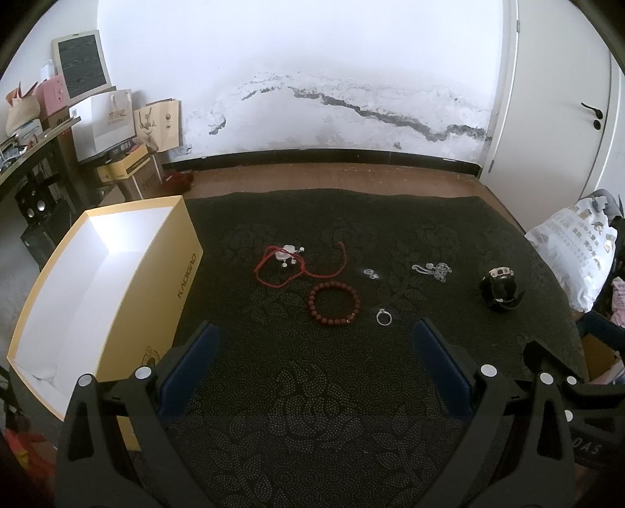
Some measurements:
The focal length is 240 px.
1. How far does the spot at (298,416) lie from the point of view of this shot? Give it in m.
It's 0.20 m away.
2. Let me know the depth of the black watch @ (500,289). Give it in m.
The camera is 0.27 m from the black watch @ (500,289).
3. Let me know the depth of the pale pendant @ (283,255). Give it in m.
I'd estimate 0.35 m.
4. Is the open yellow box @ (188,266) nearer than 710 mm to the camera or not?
yep
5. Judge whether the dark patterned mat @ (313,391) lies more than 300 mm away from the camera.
nope
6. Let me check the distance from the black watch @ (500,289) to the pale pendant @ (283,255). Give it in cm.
~33 cm
